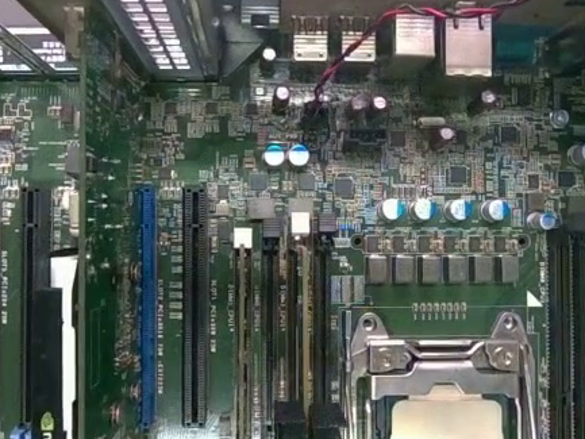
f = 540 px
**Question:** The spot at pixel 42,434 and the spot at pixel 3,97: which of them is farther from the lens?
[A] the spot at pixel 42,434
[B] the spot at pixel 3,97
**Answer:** B

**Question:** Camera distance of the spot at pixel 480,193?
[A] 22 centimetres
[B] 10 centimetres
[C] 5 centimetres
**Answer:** A

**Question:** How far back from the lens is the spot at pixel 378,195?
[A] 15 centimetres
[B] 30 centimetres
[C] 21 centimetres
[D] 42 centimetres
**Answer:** C

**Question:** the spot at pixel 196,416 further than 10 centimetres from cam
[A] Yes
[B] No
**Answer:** A

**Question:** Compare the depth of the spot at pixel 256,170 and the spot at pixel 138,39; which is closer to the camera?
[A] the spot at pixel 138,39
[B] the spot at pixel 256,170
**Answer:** A

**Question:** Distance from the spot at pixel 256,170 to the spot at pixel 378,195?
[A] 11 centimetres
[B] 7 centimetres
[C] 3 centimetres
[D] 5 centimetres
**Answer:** D

